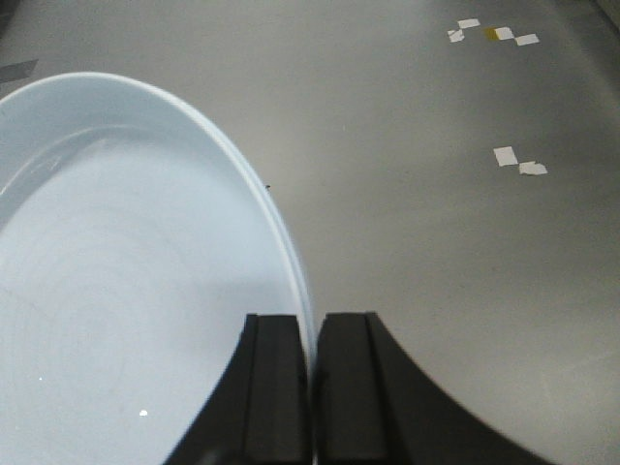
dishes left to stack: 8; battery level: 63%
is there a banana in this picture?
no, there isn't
The surface at (207,191) and the plate at (127,290): distance? Answer in a sentence.
The segment joining the surface at (207,191) and the plate at (127,290) has a length of 1.7in.
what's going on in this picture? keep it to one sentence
a pale, round plate or dish sits on a dull grey surface with a few small light squares on it, and dark gripper fingers poke in from the bottom.
Looking at this photo, would you say the plate at (127,290) is nearer to the camera than the surface at (309,442)?
no
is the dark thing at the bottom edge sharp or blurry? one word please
blurry
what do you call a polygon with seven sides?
a heptagon
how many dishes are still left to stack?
there are 8 dishes left to stack.
